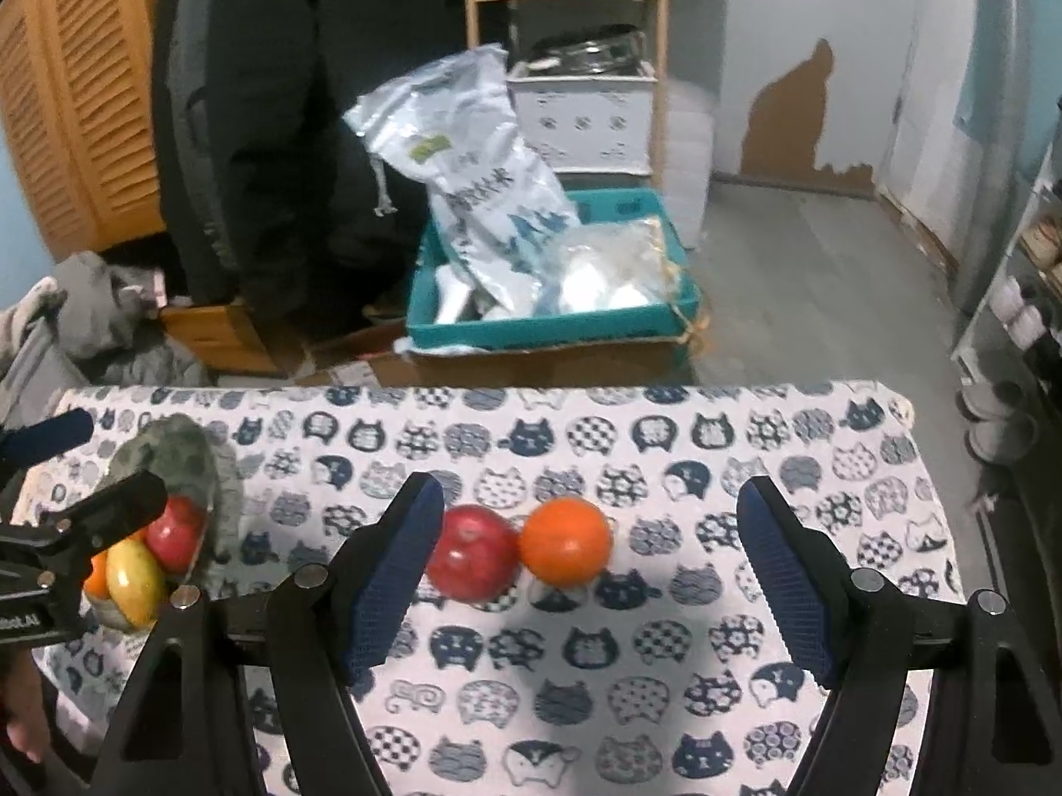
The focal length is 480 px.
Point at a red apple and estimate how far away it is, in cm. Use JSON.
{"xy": [472, 554], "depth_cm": 28.4}
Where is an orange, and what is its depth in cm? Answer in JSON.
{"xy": [564, 541], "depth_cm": 29.8}
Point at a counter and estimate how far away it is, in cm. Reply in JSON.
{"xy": [764, 441], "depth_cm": 39.0}
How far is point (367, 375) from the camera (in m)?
0.761
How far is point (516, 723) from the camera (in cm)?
24.9
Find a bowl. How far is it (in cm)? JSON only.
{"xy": [188, 460], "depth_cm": 37.6}
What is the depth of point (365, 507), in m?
0.352
